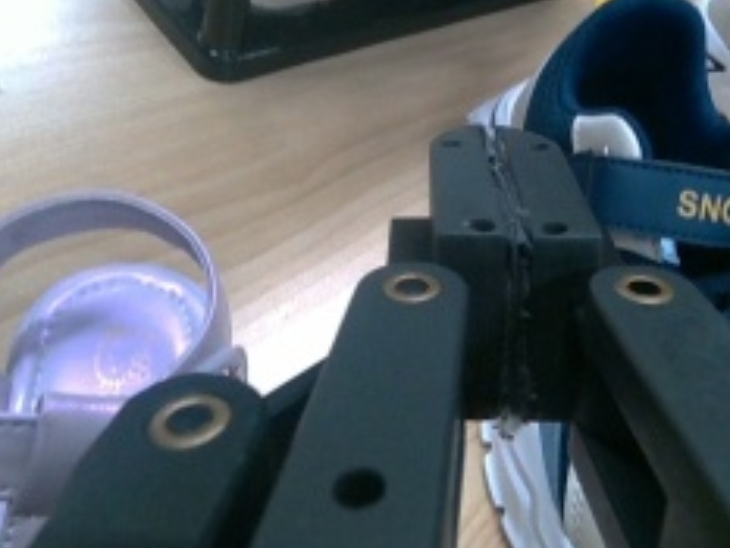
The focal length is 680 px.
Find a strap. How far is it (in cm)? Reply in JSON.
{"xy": [668, 201], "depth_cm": 18.3}
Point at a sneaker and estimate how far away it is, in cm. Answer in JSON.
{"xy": [646, 54], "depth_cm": 24.5}
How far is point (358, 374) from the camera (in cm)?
6.3
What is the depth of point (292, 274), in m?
0.239
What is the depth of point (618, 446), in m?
0.077
